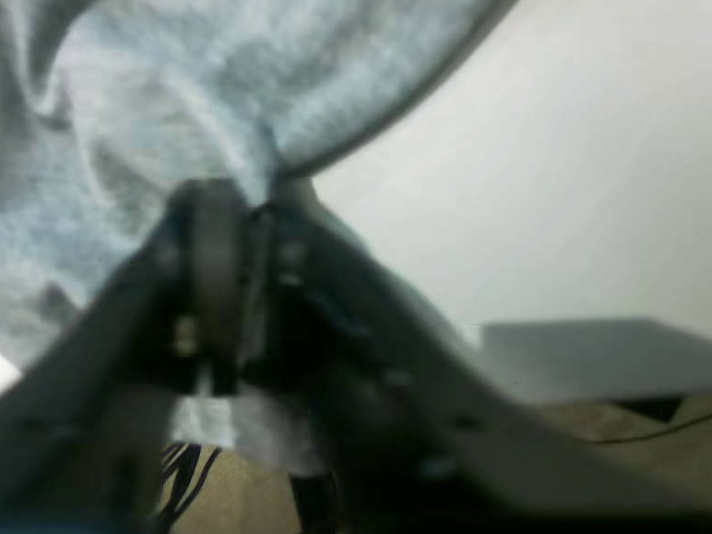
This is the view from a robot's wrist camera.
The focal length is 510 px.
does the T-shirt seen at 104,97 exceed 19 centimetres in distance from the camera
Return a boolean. false
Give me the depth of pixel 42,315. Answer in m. 0.12 metres
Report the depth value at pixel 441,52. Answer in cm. 9 centimetres
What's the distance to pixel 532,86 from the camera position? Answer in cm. 10 centimetres
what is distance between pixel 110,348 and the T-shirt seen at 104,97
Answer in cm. 6 centimetres
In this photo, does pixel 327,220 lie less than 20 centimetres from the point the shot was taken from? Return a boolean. true
